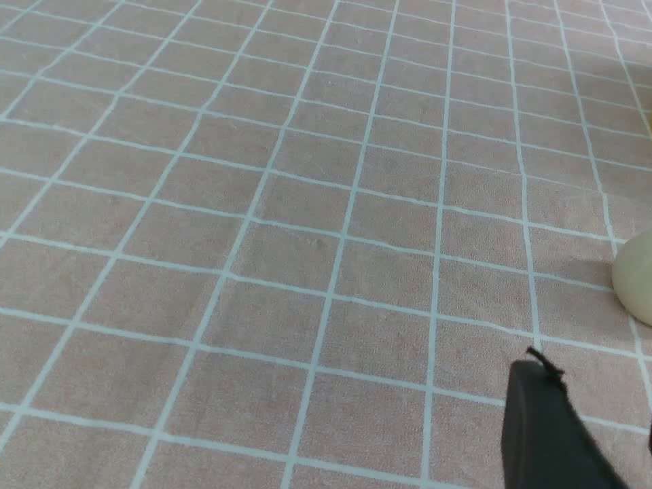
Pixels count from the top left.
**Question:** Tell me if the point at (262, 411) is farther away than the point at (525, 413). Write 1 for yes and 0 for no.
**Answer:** 1

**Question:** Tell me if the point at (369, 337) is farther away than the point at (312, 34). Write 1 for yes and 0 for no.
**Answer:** 0

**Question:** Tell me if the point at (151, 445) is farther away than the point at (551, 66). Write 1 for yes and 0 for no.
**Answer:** 0

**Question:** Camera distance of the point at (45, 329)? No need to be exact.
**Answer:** ~26 cm

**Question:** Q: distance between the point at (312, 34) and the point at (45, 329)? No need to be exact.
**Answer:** ~31 cm

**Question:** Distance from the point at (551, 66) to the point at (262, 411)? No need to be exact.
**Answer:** ~39 cm

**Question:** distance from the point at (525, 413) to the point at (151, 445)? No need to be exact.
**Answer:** ~17 cm

